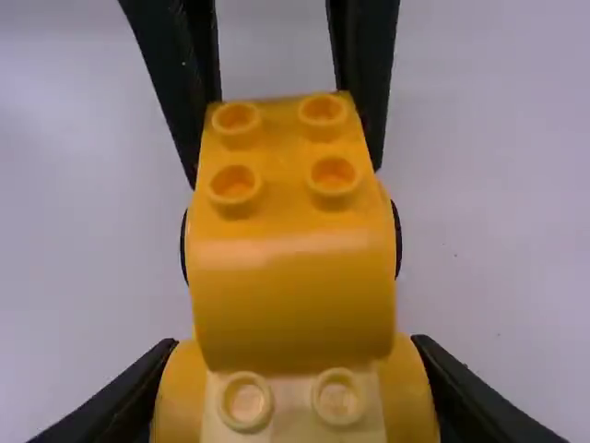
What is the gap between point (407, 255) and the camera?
12.6 centimetres

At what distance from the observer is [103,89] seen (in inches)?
7.27

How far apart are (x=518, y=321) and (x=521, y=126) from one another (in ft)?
0.306

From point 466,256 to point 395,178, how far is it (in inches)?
1.60

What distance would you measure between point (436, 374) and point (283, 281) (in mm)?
38

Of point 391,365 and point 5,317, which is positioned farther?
point 5,317

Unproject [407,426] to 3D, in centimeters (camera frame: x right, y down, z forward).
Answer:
(1.9, 3.4, 6.1)

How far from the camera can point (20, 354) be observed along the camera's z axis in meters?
0.111

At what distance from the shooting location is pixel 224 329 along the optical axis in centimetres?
5.7

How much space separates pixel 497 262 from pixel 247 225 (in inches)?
3.98

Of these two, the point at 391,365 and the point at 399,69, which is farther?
the point at 399,69

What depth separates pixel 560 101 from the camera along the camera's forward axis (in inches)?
6.62

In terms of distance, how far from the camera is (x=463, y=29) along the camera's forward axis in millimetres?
205

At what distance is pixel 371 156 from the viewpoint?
0.266 feet

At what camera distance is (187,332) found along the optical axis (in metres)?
0.113

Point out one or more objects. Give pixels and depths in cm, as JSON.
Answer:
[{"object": "orange-yellow block", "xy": [284, 185], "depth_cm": 6.3}, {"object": "pale yellow block", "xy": [293, 406], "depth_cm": 5.8}]

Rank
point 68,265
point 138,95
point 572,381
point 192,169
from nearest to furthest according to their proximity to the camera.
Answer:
1. point 192,169
2. point 572,381
3. point 68,265
4. point 138,95

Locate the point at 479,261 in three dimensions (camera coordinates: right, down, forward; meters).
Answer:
(0.063, 0.012, 0.123)
